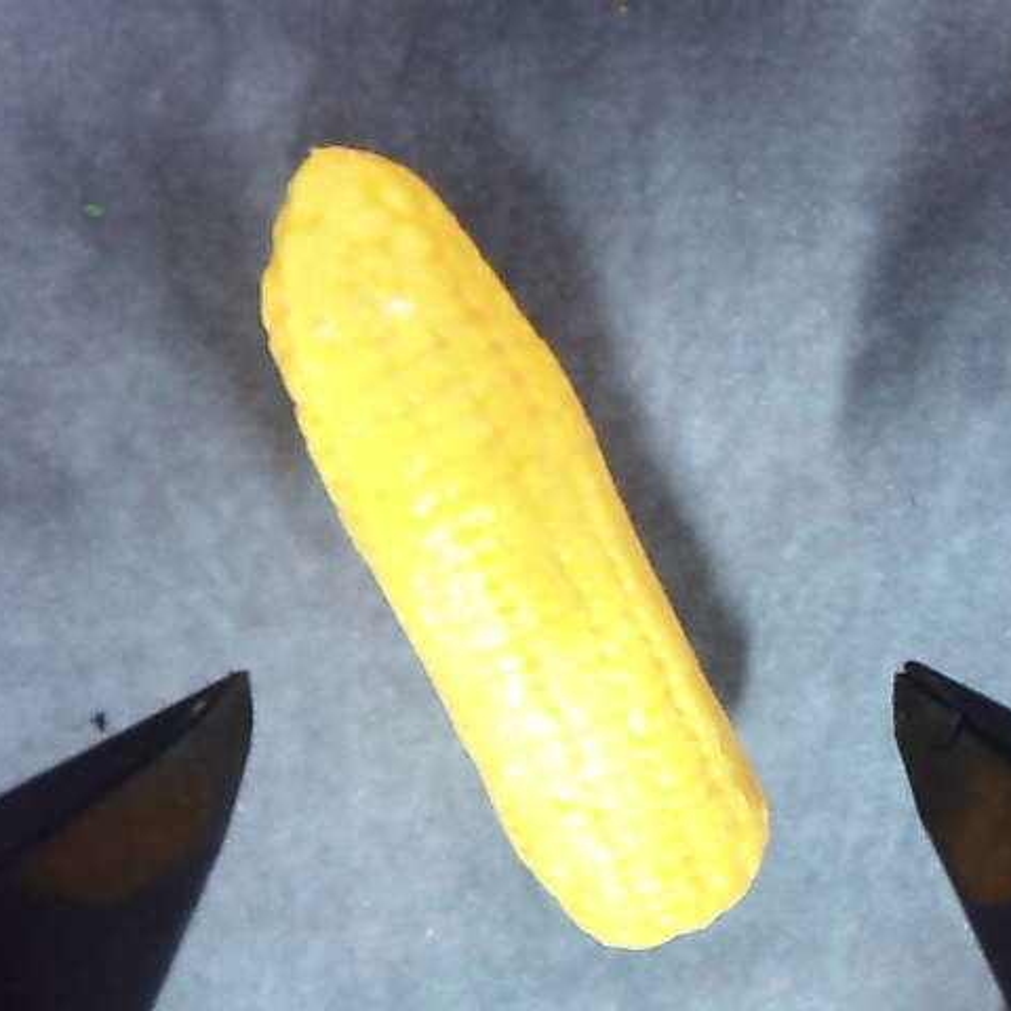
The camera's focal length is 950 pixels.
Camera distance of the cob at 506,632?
About 5.3 inches.

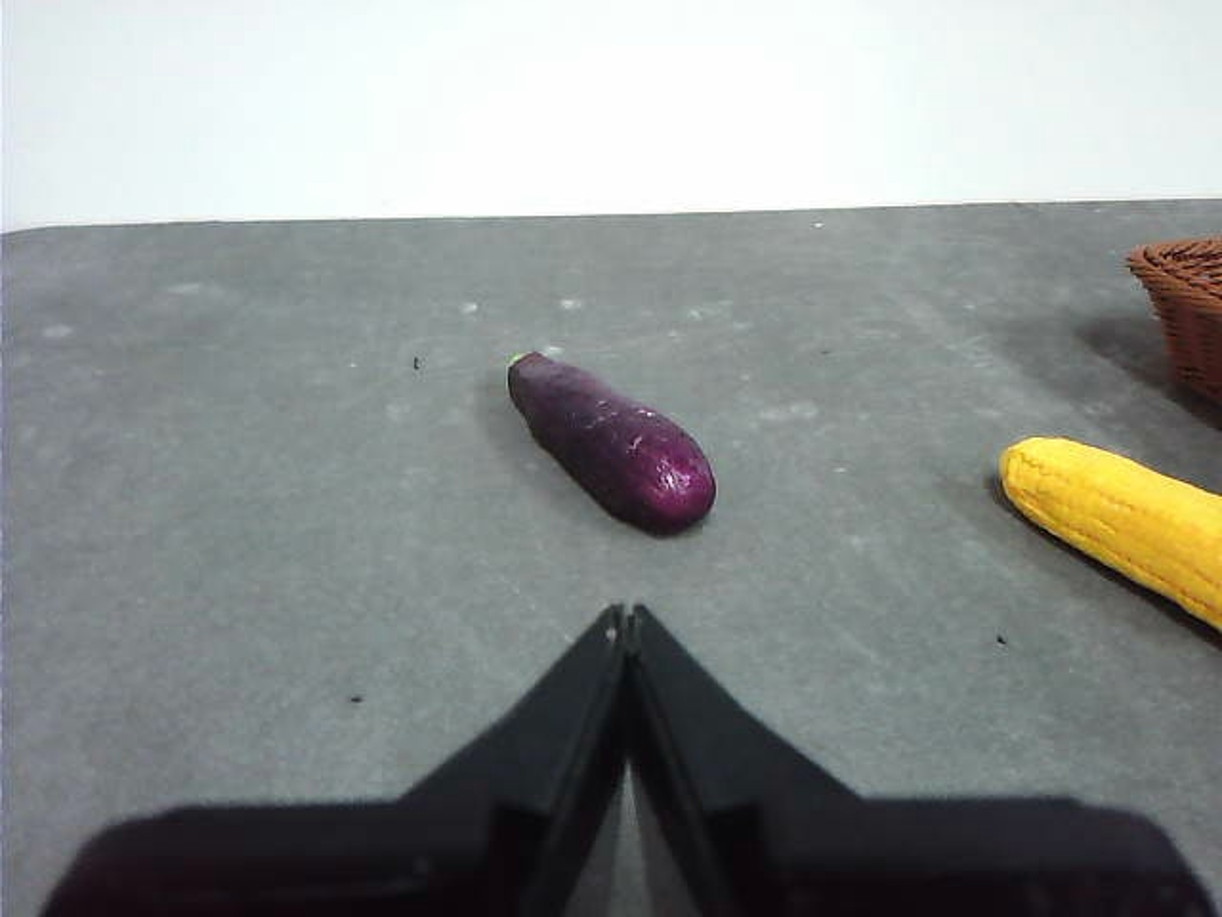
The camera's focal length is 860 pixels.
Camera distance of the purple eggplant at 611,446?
About 13.7 inches.

